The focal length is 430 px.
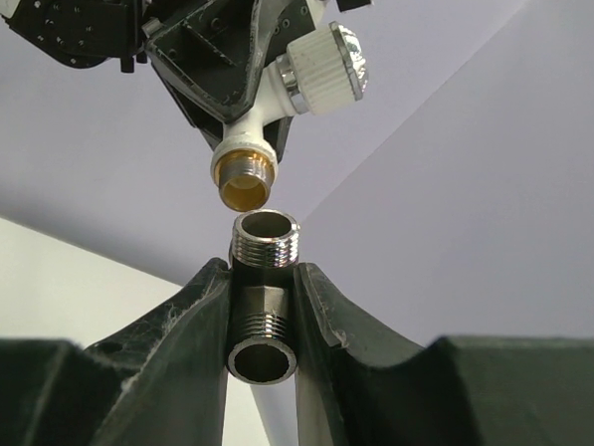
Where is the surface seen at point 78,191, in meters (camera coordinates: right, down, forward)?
(-0.403, -0.058, 0.762)

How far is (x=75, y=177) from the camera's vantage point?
2.436ft

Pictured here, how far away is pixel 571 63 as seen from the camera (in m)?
0.766

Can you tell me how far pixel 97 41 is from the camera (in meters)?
0.297

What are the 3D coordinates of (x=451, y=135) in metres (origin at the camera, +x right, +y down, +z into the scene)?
(0.303, -0.172, 0.866)

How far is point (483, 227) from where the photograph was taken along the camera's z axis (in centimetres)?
75.5

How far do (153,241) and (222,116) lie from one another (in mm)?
775

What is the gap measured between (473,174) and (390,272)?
23.5 centimetres

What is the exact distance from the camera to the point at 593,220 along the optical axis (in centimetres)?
65.6

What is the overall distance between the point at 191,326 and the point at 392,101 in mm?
889

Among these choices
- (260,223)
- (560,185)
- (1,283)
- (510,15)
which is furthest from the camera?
(510,15)

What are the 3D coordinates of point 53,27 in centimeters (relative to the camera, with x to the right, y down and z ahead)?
(-17.3, -13.9, 29.0)

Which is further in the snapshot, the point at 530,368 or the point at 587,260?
the point at 587,260

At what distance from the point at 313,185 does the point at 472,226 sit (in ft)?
1.147

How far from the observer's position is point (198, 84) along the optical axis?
8.14 inches

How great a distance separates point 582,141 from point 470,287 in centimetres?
29.0

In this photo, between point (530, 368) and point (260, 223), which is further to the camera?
point (260, 223)

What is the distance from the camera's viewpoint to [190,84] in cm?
20.7

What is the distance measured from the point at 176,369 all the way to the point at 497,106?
35.09 inches

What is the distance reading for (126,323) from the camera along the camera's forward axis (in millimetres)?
739

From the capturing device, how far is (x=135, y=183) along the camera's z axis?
79.8 cm

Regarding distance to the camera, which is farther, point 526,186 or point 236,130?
point 526,186

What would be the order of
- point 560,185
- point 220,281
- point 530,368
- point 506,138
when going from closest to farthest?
1. point 530,368
2. point 220,281
3. point 560,185
4. point 506,138
